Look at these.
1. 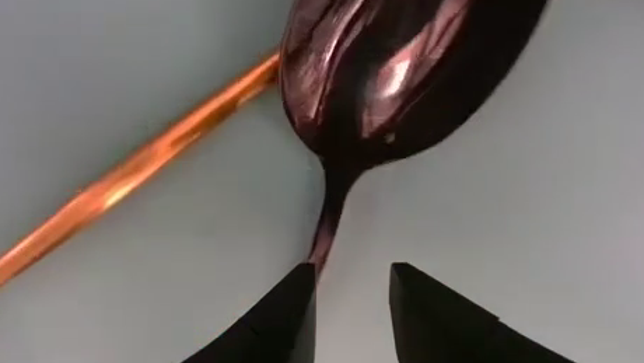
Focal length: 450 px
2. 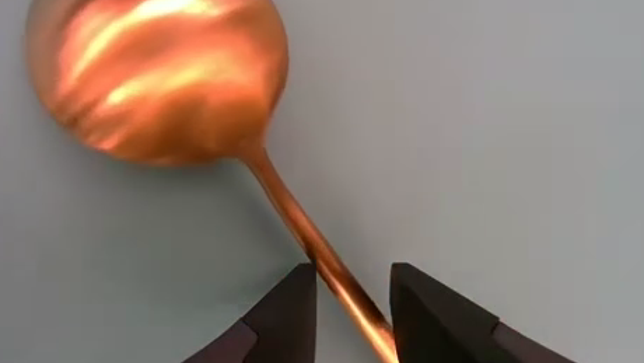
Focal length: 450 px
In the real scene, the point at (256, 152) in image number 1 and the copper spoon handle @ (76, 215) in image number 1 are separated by 2in, point to point.
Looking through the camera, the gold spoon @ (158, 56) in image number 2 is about 3in away.
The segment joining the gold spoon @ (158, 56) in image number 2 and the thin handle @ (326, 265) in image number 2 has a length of 2in.
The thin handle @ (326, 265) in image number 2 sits 4in from the camera.
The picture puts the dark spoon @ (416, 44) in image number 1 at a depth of 3in.
